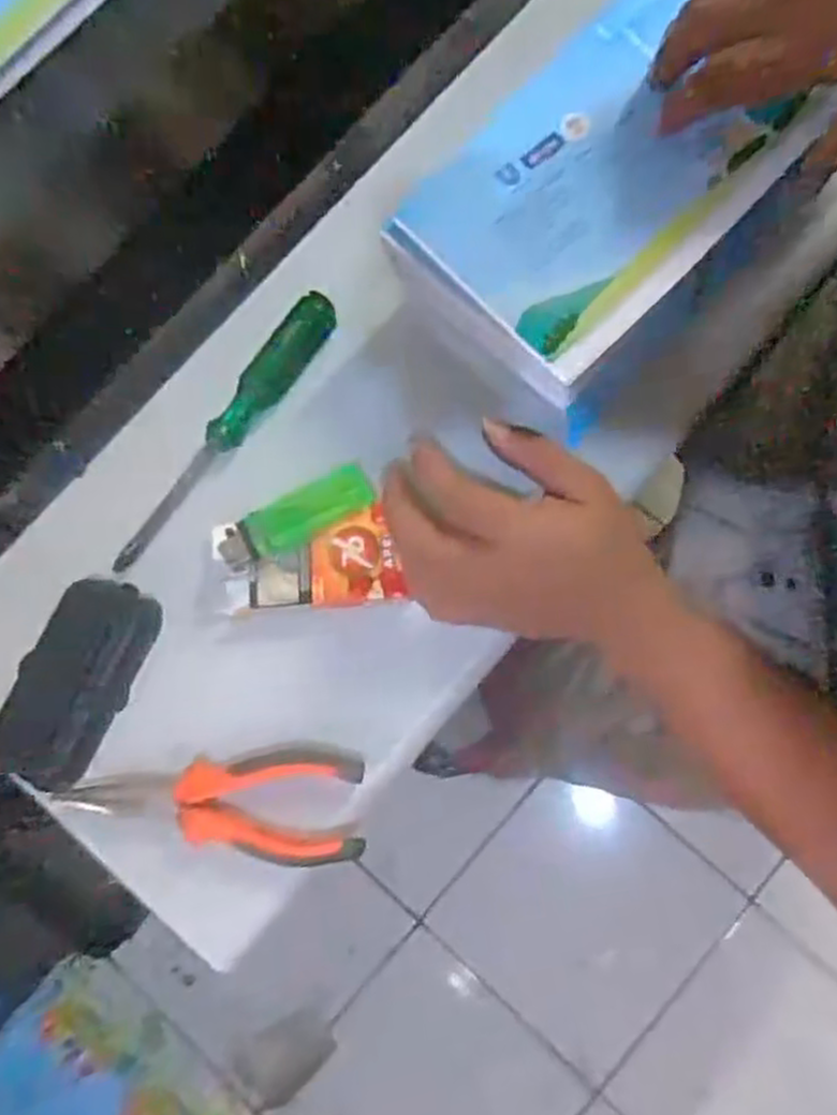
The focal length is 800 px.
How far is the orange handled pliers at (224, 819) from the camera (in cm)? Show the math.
Edge pixels: (79, 786), (357, 784)
Real span across the view ≈ 14.4 cm
Apparent span = √((357 - 79)² + (786 - 784)²) = 278 px
Depth = focal length × real span / apparent span = 800 × 14.4 / 278 = 41.4 cm
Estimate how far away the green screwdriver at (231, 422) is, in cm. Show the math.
Edge pixels: (329, 299), (117, 575)
Real span across the view ≈ 19.2 cm
Apparent span = √((329 - 117)² + (575 - 299)²) = 348 px
Depth = focal length × real span / apparent span = 800 × 19.2 / 348 = 44.1 cm
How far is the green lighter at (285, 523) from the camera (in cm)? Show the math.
Edge pixels: (220, 558), (370, 479)
Real span across the view ≈ 8.9 cm
Apparent span = √((370 - 220)² + (558 - 479)²) = 170 px
Depth = focal length × real span / apparent span = 800 × 8.9 / 170 = 41.9 cm
